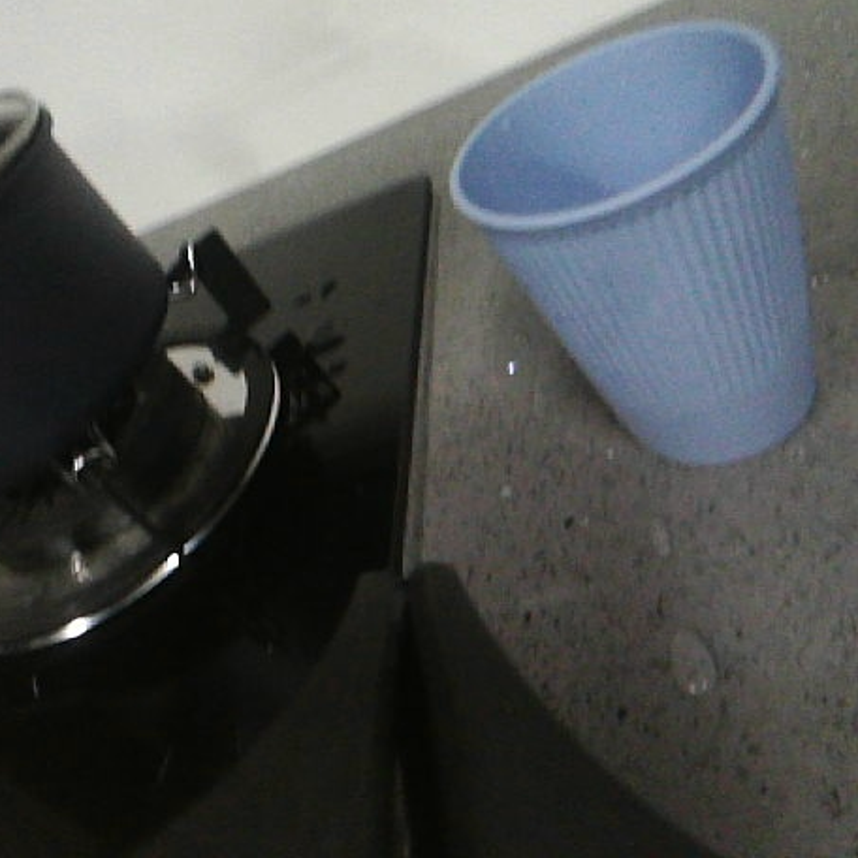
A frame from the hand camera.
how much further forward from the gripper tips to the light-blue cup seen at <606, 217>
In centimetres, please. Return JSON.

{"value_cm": 9.9}

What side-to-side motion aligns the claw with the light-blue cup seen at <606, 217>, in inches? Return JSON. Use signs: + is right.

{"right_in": 1.6}

